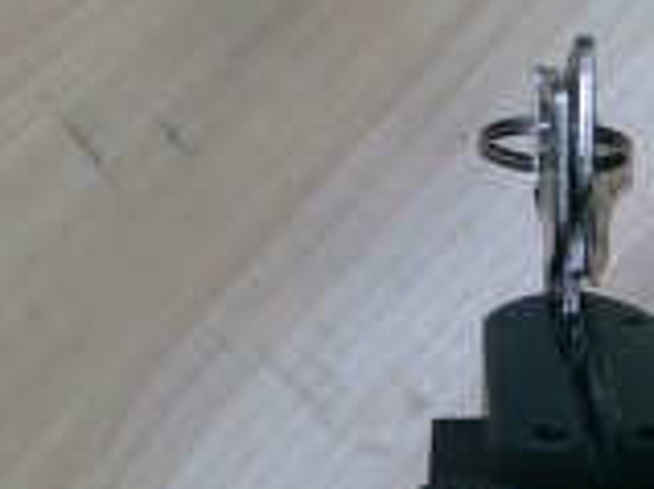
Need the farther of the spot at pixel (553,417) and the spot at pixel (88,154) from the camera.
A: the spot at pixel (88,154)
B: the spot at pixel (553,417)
A
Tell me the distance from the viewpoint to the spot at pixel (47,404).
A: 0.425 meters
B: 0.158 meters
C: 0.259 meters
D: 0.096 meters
C
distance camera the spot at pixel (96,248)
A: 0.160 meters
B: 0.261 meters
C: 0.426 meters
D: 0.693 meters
B
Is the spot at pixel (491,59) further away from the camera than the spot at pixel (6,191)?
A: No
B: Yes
A
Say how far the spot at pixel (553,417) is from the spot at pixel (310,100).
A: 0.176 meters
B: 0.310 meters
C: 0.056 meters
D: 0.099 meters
A
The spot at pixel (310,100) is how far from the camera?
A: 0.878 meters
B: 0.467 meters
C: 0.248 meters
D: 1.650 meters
C
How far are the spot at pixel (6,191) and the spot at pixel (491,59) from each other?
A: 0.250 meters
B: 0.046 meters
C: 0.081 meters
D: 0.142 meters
D
